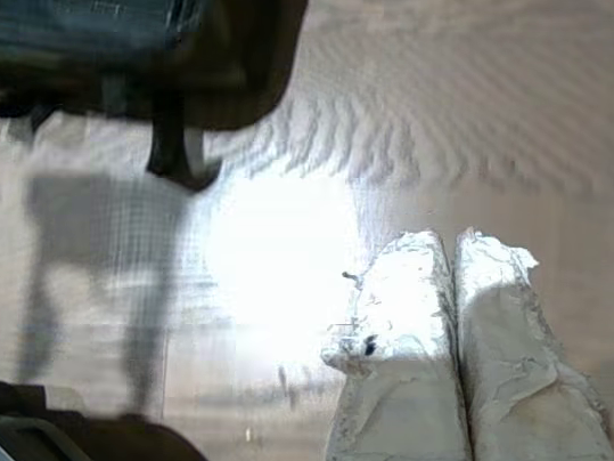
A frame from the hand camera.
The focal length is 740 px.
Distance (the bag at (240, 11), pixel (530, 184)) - 27.4 cm
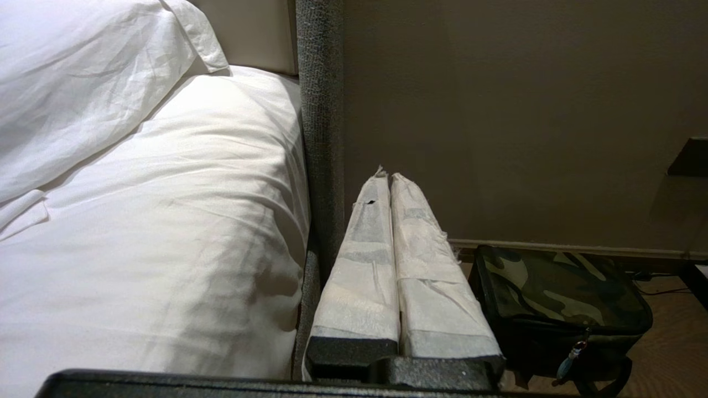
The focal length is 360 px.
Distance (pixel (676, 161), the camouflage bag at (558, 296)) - 42.6 cm
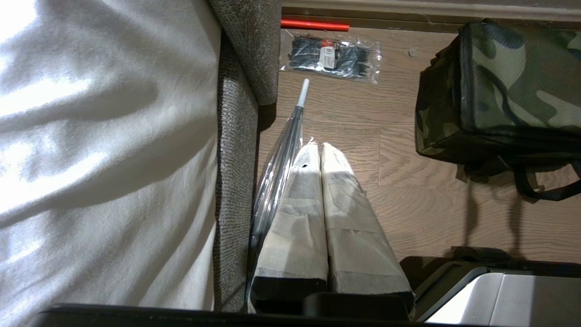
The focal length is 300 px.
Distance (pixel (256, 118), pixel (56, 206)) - 43.0 cm
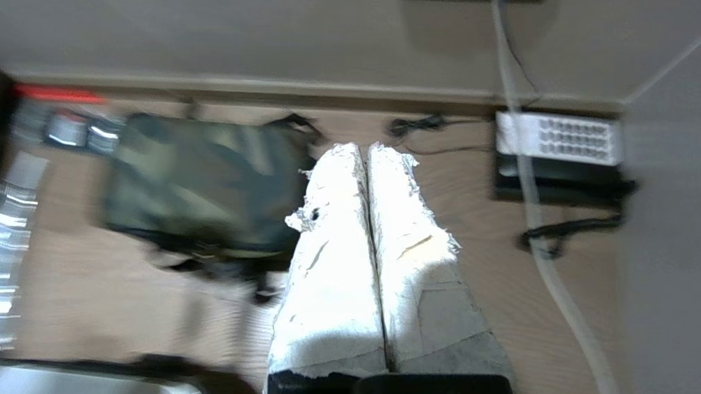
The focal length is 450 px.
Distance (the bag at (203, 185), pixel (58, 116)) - 48.5 cm
